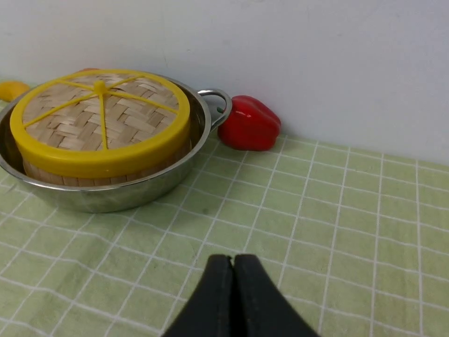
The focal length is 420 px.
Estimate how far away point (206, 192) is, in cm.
55.9
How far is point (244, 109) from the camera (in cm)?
59.5
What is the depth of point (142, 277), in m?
0.456
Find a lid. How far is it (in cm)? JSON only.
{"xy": [129, 101], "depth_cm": 53.8}
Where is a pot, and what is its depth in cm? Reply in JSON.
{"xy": [100, 199], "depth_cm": 48.0}
